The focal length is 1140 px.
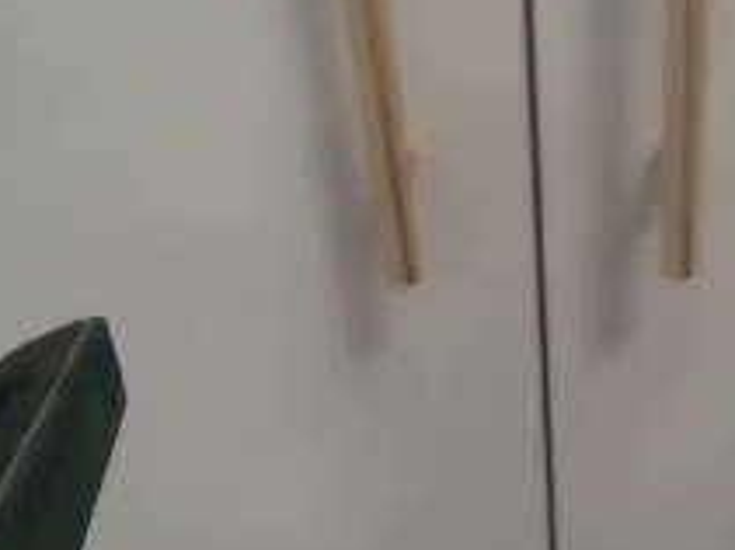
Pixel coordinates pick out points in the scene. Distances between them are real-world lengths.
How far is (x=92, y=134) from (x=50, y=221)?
34 millimetres

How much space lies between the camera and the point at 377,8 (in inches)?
11.73

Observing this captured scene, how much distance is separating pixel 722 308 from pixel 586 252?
0.161 feet

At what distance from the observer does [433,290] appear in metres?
0.359

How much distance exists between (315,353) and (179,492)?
0.085m

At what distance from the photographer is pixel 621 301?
355 mm

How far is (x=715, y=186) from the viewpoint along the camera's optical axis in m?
0.329

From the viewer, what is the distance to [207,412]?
1.290 feet

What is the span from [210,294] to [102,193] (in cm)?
4.5

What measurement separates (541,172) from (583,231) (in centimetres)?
2.4

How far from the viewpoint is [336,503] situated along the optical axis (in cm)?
41.5

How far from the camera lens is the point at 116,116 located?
333 millimetres

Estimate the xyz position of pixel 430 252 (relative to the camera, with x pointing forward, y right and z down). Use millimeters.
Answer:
(351, 20, -7)

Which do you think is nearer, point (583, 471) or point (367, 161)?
point (367, 161)

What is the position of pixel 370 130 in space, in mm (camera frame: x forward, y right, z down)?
(313, 2, -38)

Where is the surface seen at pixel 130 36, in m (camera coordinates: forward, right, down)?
(0.319, -0.062, -0.063)

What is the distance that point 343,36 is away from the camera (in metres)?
0.313

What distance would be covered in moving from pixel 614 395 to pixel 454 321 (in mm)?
62

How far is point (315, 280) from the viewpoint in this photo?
1.179 feet
